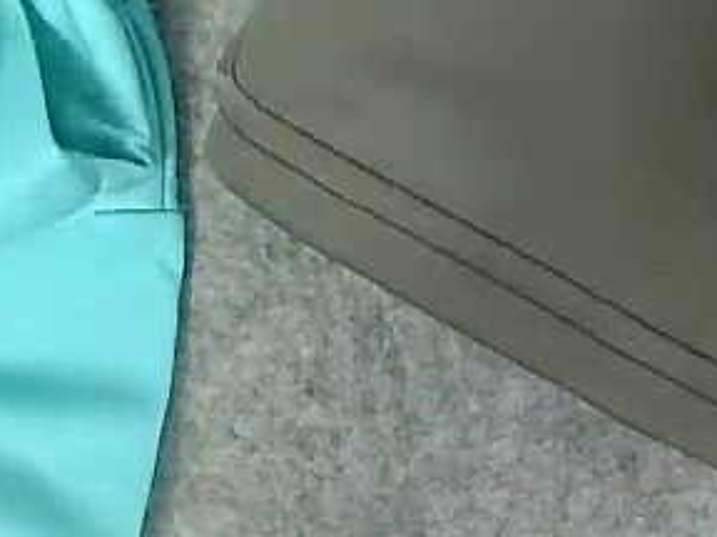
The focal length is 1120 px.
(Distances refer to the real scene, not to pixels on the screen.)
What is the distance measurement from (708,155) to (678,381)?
0.145ft

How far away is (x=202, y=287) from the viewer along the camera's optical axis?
0.846ft

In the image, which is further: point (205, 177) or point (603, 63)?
point (205, 177)

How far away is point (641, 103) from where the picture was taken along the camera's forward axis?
21.4 cm

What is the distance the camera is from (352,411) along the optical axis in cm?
25.9

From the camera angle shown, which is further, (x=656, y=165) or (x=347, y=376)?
(x=347, y=376)

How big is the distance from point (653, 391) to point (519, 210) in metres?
0.044

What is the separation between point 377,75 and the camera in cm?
21.4

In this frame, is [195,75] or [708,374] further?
[195,75]

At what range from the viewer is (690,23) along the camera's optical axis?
0.699 ft

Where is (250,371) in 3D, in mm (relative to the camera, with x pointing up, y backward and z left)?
(-23, -258, 24)

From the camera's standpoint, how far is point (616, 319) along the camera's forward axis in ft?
0.703

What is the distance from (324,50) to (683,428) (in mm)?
99

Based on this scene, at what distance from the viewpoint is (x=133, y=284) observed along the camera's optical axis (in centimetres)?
25.4

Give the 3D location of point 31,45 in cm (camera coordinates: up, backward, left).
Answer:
(4.2, -23.6, 6.2)

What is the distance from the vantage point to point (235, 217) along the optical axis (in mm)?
257

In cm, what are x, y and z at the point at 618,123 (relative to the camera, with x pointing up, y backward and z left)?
(2.8, -21.4, -5.0)

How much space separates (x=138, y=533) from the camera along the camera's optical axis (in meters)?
0.260

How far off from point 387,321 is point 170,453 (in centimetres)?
5.7

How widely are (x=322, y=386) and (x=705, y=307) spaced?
0.091 meters

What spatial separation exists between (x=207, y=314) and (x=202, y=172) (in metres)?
0.031
